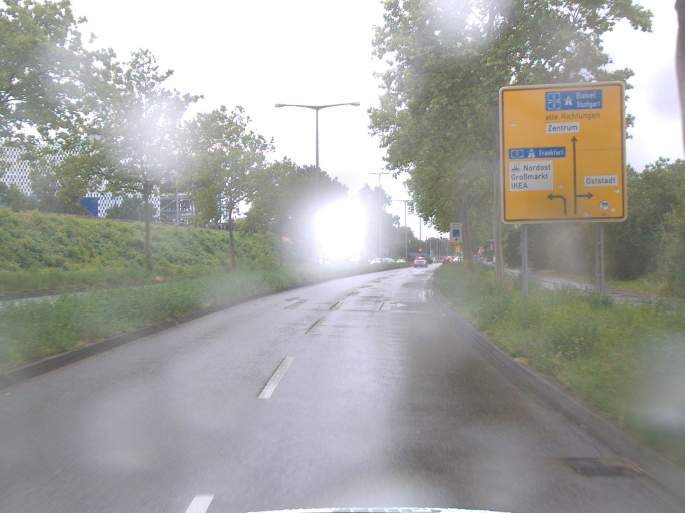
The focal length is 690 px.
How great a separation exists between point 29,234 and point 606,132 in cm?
5107

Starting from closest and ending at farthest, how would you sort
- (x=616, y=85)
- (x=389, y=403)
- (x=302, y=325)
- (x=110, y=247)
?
1. (x=389, y=403)
2. (x=302, y=325)
3. (x=616, y=85)
4. (x=110, y=247)

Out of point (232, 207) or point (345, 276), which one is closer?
point (345, 276)

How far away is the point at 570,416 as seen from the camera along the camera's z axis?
669 cm

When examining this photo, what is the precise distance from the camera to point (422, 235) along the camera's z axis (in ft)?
55.2

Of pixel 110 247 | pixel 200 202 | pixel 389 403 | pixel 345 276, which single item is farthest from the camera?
pixel 110 247

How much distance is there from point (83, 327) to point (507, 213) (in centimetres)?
1005

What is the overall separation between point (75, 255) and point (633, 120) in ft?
168

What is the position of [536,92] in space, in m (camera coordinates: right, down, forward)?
(4.60, -3.71, 16.27)

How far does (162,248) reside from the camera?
75.5m

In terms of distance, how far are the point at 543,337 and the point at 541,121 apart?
945 centimetres

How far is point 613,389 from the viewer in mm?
6627

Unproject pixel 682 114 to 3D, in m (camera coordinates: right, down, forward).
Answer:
(7.61, -3.03, 15.38)

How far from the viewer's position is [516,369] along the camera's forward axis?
9.27 metres

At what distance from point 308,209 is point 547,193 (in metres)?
57.2

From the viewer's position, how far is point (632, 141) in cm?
1582

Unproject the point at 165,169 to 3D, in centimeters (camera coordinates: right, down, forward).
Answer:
(-1035, -486, 4060)

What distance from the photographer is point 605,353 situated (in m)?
9.01

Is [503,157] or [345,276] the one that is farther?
[345,276]

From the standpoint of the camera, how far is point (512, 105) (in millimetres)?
16376

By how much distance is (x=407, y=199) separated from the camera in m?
16.8

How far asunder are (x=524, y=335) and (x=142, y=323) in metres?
6.89

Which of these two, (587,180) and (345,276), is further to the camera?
(345,276)
